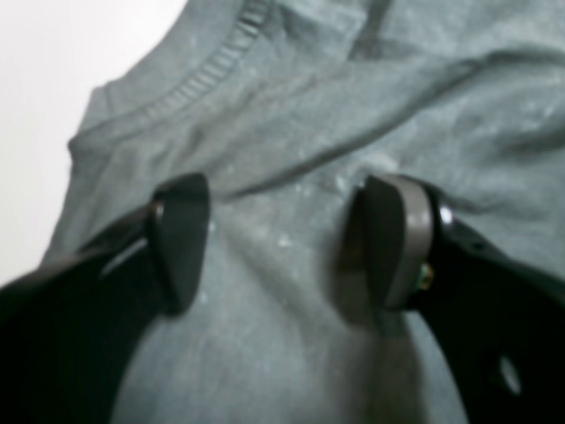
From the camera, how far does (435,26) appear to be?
12.1cm

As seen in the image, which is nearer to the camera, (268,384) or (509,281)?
(509,281)

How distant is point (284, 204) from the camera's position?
4.36 inches

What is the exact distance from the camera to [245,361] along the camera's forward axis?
10.3 cm

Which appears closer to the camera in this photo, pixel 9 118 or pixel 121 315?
pixel 121 315

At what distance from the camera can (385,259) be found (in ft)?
0.29

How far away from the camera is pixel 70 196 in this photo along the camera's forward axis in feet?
0.40

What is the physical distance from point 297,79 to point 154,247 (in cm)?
8.1

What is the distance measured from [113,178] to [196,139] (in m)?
0.03

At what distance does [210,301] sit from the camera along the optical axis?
0.349 ft

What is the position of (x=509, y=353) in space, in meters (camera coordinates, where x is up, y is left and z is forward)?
(-0.029, -0.047, 0.064)

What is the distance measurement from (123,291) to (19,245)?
7.9 cm

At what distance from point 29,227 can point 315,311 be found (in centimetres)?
11.2

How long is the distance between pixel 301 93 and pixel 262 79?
1.6 centimetres

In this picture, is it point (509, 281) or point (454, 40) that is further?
point (454, 40)

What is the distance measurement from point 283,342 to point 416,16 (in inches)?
5.07

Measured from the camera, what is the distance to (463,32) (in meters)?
0.12

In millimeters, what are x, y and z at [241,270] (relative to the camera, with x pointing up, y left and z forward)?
(-20, 14, 109)

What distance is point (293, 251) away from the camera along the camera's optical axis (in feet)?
0.35

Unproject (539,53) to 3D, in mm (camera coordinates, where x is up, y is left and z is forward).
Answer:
(62, -101, 122)

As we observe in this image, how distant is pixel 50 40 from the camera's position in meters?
0.12
